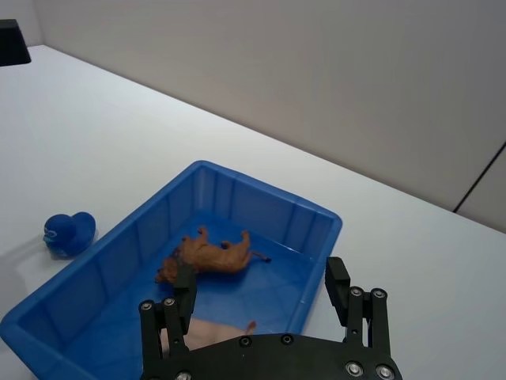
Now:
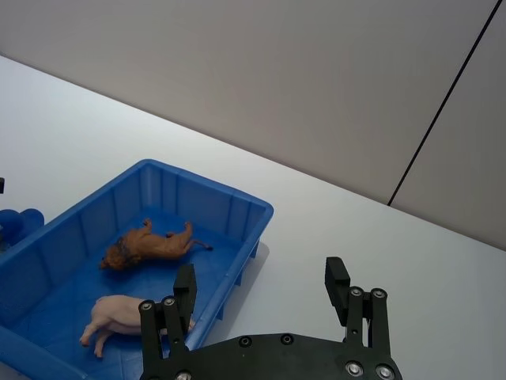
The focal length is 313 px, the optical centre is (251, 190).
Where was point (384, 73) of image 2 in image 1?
[466, 65]
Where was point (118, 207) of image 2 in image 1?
[172, 213]
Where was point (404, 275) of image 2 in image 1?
[482, 297]
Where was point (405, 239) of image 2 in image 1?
[477, 253]
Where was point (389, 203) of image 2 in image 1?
[455, 210]
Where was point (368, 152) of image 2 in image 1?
[436, 153]
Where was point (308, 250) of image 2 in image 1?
[372, 263]
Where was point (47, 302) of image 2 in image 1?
[103, 315]
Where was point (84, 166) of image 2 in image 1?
[130, 163]
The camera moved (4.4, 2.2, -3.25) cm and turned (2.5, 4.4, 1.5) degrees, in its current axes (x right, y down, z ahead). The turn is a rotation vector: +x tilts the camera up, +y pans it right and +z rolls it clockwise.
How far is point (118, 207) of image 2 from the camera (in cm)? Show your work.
Same point in image 1: (172, 213)
Lens distortion: small
Without the rotation = (172, 213) rotated by (-2.5, -4.4, -1.5) degrees = (146, 230)
Shift in x = 146 - 118 = 28 px
Pixels from centre = 146 - 251 = -105 px
Depth = (focal length × move right - pixels from centre × move ahead) / shift = (313 × 4.4 - (-105) × (-3.25)) / 28 = (1377.2 - 341.25) / 28 = 1035.95 / 28 = 37.0 cm
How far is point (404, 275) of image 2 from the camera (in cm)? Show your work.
Same point in image 1: (482, 297)
Lens distortion: small
Without the rotation = (482, 297) rotated by (-2.5, -4.4, -1.5) degrees = (453, 301)
Shift in x = 453 - 404 = 49 px
Pixels from centre = 453 - 251 = 202 px
Depth = (focal length × move right - pixels from centre × move ahead) / shift = (313 × 4.4 - 202 × (-3.25)) / 49 = (1377.2 - (-656.5)) / 49 = 2033.7 / 49 = 41.5 cm
